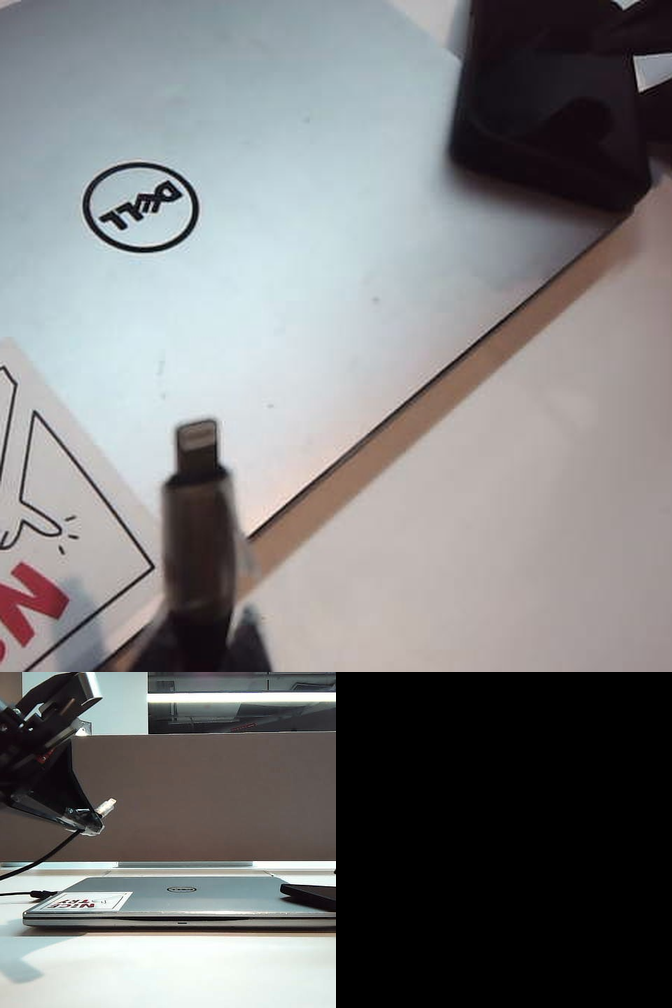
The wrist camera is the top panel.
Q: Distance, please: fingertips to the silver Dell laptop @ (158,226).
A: The silver Dell laptop @ (158,226) is 6.8 in away.
